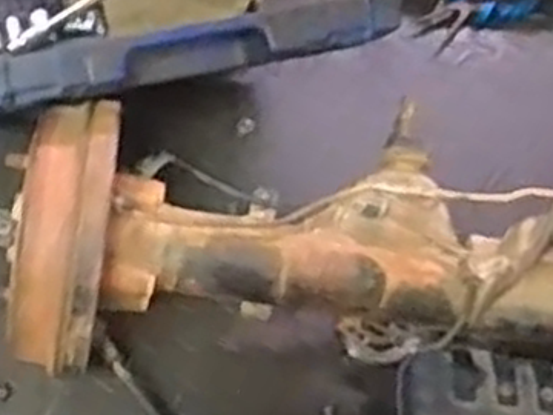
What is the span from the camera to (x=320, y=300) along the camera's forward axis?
90.8 centimetres

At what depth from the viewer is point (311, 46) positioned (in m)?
0.885

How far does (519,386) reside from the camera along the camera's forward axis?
98.5cm

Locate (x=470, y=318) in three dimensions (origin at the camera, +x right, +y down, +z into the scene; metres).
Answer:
(0.153, 0.091, 0.929)

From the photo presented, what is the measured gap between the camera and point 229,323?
3.454 feet

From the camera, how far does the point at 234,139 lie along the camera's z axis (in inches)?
44.85

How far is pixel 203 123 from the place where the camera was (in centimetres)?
113.7

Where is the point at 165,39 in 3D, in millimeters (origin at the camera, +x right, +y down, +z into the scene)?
(-86, -131, 820)

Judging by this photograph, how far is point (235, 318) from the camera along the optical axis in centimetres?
105.0

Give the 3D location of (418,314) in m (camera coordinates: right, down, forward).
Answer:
(0.113, 0.088, 0.932)

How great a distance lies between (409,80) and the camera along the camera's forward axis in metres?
1.223

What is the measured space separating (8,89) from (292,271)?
0.282 meters

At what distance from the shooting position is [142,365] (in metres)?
1.004
